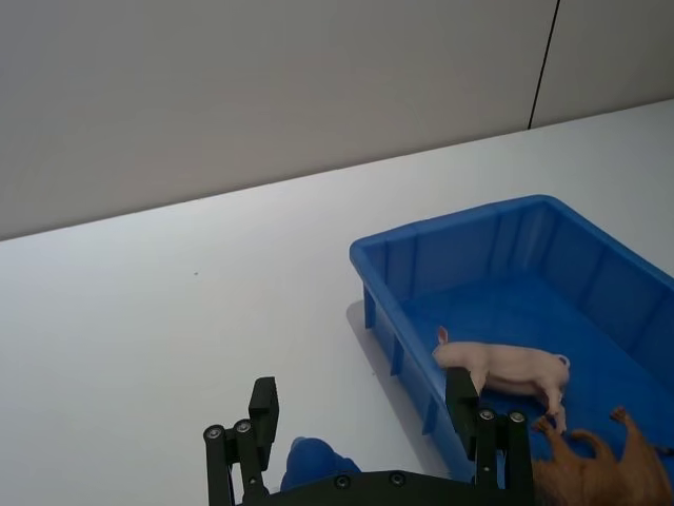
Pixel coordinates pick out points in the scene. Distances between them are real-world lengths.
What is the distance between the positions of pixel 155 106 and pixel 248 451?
1.227ft

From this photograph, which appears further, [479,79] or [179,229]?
[479,79]

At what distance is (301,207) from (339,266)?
107 mm

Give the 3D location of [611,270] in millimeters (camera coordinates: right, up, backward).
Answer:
(187, -16, -283)

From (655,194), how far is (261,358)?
46.5 centimetres

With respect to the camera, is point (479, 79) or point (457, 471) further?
point (479, 79)

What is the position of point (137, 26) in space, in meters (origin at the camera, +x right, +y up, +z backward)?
(-0.183, 0.200, -0.374)

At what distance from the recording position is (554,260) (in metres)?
0.33

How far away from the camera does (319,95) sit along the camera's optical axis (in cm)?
47.2

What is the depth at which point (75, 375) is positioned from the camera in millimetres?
292

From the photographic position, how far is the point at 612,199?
1.495ft

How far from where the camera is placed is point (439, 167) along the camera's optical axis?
522mm

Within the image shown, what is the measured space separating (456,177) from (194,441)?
0.39m

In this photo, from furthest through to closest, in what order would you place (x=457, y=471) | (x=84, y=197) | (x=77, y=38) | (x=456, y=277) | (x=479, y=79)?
1. (x=479, y=79)
2. (x=84, y=197)
3. (x=77, y=38)
4. (x=456, y=277)
5. (x=457, y=471)

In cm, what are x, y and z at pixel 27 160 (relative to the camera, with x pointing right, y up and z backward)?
(-30.3, 8.4, -40.0)

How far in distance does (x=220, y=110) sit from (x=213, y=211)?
10.8 cm

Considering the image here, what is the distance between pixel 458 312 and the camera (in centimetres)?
32.5

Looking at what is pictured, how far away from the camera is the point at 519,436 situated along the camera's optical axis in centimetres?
14.9

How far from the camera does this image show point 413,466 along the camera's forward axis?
240 mm

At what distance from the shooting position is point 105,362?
0.30m

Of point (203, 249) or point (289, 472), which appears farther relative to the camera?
point (203, 249)

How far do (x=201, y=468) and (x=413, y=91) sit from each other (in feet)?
1.49

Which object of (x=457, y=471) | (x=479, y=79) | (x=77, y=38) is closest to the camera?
(x=457, y=471)
